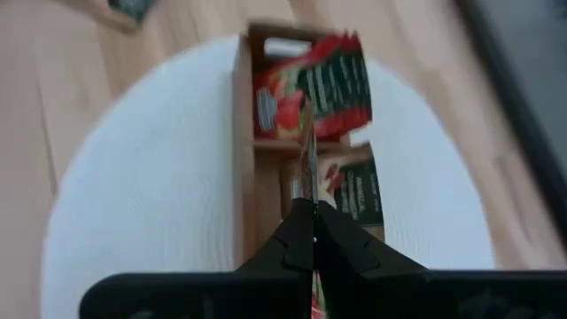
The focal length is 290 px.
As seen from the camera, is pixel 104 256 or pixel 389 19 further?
pixel 389 19

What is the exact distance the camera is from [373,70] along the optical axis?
29.1 centimetres

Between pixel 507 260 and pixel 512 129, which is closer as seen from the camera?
pixel 507 260

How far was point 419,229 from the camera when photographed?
26.2 cm

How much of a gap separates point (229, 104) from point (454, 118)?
240 mm

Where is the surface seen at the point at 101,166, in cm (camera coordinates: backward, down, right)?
(-19.9, 0.4, -12.8)

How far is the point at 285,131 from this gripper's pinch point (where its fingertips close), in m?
0.102

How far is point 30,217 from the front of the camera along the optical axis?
0.182 m

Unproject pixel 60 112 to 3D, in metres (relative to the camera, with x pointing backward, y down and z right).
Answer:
(-0.202, -0.034, -0.159)

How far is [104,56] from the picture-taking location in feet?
0.721

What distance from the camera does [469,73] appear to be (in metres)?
0.336

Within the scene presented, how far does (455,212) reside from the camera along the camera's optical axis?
27.9 centimetres

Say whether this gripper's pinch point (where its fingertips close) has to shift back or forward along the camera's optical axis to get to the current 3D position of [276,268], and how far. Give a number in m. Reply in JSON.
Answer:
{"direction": "back", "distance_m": 0.051}

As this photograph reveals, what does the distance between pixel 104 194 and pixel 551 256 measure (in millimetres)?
425

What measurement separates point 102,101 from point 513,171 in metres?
0.407

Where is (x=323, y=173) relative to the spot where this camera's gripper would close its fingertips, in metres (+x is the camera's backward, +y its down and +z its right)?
(-0.090, -0.010, 0.017)

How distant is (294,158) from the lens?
220 millimetres

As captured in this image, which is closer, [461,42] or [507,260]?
[507,260]

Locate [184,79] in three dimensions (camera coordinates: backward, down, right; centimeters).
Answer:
(-23.2, -6.6, -8.1)

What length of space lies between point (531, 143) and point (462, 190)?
4.72 inches

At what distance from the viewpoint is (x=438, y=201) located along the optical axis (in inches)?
10.86

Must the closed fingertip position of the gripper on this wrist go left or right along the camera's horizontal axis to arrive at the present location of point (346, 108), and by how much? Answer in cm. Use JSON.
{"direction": "right", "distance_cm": 3.1}

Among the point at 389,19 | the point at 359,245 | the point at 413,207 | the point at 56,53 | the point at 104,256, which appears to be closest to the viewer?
the point at 359,245

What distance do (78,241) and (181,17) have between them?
19.2 centimetres

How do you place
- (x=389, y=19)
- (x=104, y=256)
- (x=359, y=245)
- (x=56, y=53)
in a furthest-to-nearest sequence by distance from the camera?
(x=389, y=19) → (x=56, y=53) → (x=104, y=256) → (x=359, y=245)

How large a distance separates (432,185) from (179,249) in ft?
0.769

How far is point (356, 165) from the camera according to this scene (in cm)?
19.1
